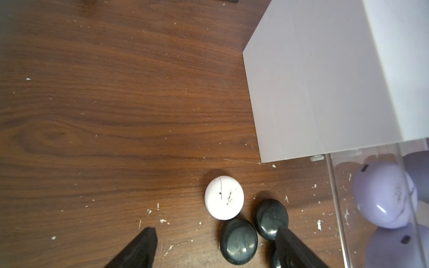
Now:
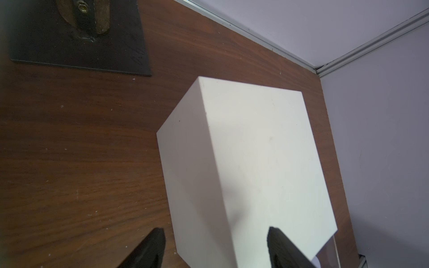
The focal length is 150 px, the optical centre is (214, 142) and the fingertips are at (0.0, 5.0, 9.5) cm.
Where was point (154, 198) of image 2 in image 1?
[241, 109]
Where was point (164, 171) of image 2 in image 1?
[250, 86]
